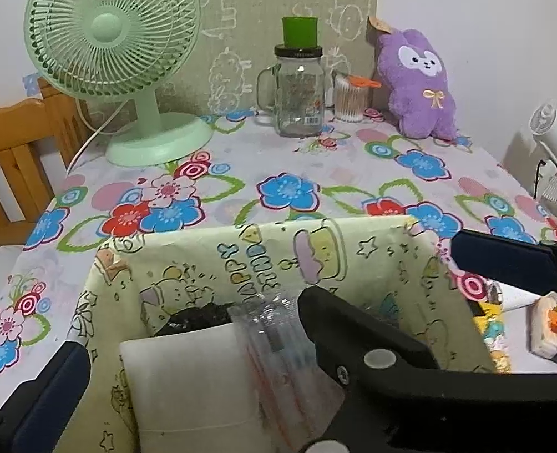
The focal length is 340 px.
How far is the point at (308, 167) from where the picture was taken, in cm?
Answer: 44.1 cm
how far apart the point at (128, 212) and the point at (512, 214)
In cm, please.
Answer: 48.8 cm
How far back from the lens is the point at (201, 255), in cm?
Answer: 19.1 cm
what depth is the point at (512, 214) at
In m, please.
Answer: 0.378 m
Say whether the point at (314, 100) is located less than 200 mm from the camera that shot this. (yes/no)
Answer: no
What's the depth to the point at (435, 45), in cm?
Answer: 58.0 cm
